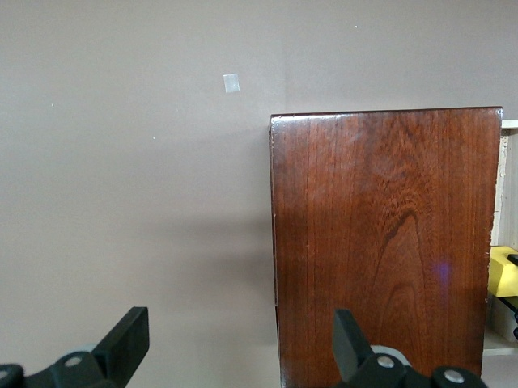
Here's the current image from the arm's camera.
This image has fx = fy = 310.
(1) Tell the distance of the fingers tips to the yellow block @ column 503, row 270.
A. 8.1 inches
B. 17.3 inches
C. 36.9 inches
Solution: B
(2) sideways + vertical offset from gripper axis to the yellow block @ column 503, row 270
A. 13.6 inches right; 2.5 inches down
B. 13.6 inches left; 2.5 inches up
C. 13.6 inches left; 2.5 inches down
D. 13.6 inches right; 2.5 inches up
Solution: A
